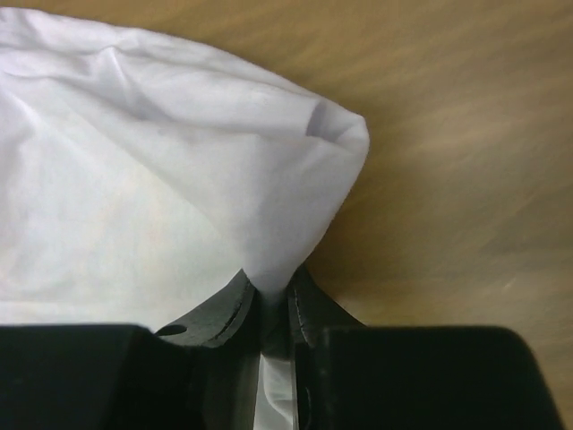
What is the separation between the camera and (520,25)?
0.132 m

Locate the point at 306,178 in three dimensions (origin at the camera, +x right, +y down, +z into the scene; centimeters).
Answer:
(0.7, -1.6, 14.3)

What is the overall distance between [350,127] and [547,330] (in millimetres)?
119

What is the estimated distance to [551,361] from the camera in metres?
0.149

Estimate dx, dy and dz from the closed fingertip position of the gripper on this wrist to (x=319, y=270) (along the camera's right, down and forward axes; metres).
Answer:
(0.020, 0.006, 0.020)

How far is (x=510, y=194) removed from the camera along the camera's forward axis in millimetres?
142

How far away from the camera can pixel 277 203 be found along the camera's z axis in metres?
0.144

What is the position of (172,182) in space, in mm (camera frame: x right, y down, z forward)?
(-53, -16, 163)

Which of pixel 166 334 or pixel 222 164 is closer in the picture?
pixel 166 334

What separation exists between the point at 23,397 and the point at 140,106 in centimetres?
15.6

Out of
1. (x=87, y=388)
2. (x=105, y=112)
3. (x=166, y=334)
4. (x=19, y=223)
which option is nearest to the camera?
(x=87, y=388)

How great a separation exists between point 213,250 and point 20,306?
0.143m

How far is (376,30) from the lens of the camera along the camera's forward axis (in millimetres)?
145

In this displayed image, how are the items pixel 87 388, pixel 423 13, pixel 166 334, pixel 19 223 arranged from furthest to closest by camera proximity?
pixel 19 223, pixel 423 13, pixel 166 334, pixel 87 388

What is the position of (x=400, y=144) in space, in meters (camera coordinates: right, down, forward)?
(0.048, -0.031, 0.150)

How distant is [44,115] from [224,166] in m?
0.109

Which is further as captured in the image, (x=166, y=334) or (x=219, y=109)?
(x=219, y=109)

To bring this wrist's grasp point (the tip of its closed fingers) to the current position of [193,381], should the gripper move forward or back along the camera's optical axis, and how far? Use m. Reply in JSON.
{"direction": "back", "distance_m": 0.097}

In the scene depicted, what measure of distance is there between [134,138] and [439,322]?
0.528 ft

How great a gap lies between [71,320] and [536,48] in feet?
0.869

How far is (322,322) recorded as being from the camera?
7.9 cm

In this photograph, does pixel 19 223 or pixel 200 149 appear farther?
pixel 19 223

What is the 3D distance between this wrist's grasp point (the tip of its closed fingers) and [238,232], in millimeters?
20

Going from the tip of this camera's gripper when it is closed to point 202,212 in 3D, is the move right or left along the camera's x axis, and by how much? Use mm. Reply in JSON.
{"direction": "left", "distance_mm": 34}

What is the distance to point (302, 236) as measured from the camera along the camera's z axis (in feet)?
0.482

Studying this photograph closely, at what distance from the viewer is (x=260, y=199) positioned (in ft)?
0.472

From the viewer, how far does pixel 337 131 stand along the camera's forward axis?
14.4 cm
